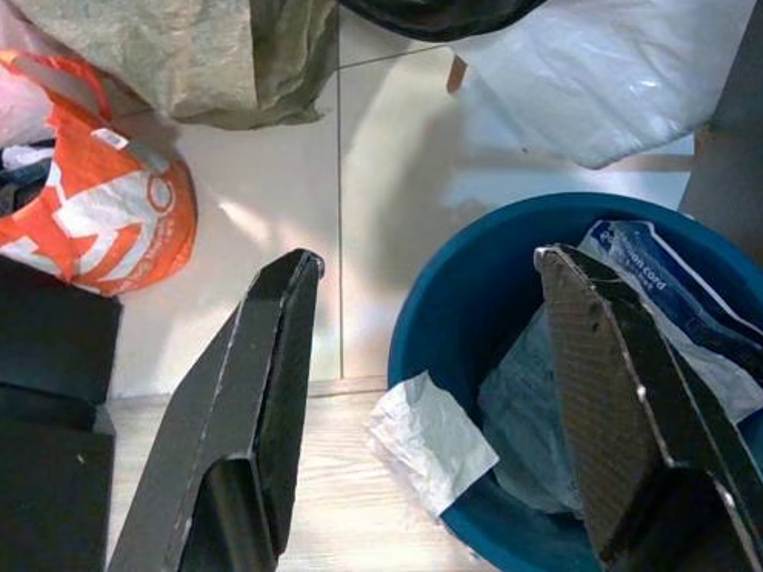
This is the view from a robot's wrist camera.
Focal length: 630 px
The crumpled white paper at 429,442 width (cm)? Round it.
10
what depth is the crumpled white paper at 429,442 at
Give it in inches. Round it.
19
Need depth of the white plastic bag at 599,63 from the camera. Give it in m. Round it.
0.57
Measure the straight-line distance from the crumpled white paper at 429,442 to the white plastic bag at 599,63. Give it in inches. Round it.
14
